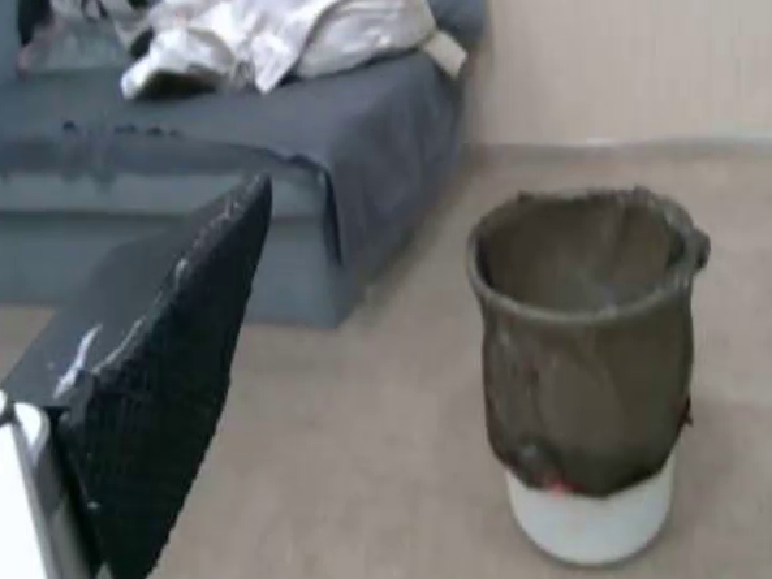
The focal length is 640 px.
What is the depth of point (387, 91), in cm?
122.6
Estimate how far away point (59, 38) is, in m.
1.772
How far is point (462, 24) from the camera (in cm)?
159.1
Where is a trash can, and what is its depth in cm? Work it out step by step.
Location: (589, 368)
Edge pixels: (483, 376), (690, 376)
Size in the image = 690 − 483 = 207 px
Actual size ≈ 20.9 cm
Depth = focal length × actual size ÷ size in the image = 640 × 20.9 ÷ 207 = 64.6 cm
